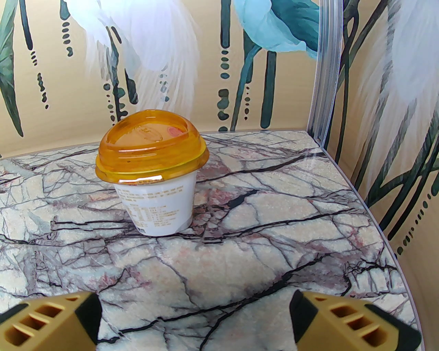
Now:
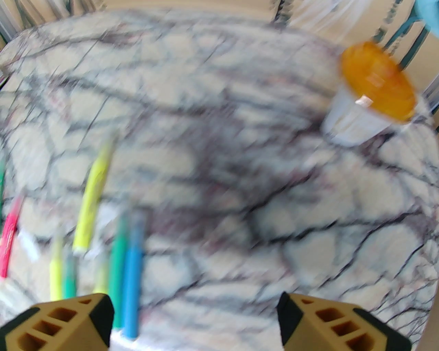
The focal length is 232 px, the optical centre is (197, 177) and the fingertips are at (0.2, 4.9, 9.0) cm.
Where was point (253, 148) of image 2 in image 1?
[69, 263]
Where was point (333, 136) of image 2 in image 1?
[143, 230]
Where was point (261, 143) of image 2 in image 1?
[76, 257]
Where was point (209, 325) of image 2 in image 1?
out of view
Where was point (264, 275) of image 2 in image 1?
out of view
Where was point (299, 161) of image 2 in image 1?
[110, 265]
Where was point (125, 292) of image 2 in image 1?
out of view
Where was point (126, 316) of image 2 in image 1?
out of view
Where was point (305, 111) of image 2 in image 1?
[122, 216]
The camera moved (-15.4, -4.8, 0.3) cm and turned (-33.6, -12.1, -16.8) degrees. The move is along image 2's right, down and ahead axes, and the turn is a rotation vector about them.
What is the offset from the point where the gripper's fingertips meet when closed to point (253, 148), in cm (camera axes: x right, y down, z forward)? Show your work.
Match in image 1: (69, 263)
Lens distortion: too large to triangulate
Depth by eye ~ 23.7 cm
Right of the camera ~ 5.9 cm
Down from the camera ~ -3.0 cm
From the fingertips = (right, down, depth) - fingertips = (5.9, -3.0, 23.7) - (0.2, 4.9, 9.0) = (5.7, -7.9, 14.7) cm
Is that point where the fingertips would close? no
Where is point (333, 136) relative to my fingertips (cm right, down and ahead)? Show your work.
Match in image 1: (143, 230)
Lens distortion: too large to triangulate
Depth by eye ~ 22.6 cm
Right of the camera ~ 15.5 cm
Down from the camera ~ -4.7 cm
From the fingertips = (right, down, depth) - fingertips = (15.5, -4.7, 22.6) - (0.2, 4.9, 9.0) = (15.3, -9.6, 13.6) cm
Is that point where the fingertips would close? no
